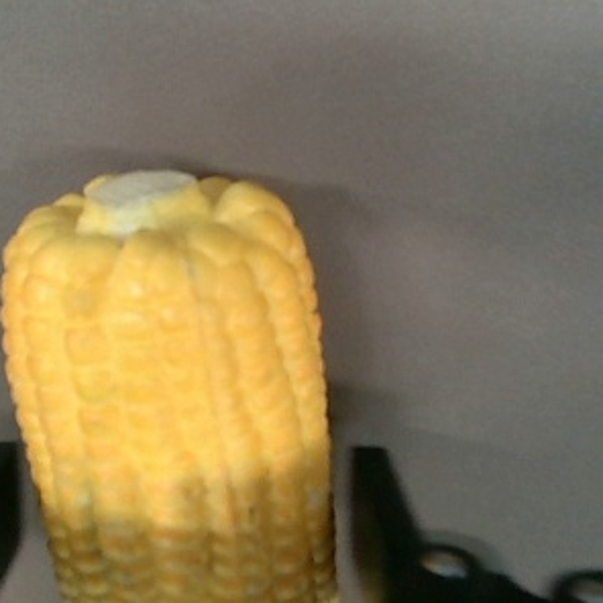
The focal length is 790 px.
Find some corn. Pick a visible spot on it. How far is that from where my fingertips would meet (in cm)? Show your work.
Where the fingertips would meet: at (189, 481), depth ≈ 16.4 cm
Corn: at (166, 375), depth ≈ 10.8 cm
Forward = object depth - fingertip depth = 10.8 - 16.4 = -5.6 cm
Right of the fingertips ≈ 0.1 cm
Down from the fingertips ≈ -3.5 cm
Total distance = √(forward² + right² + down²) = √((-5.6)² + 0.1² + (-3.5)²) = 6.6 cm
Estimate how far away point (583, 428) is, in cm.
15.2
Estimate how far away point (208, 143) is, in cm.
14.3
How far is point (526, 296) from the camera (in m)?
0.146
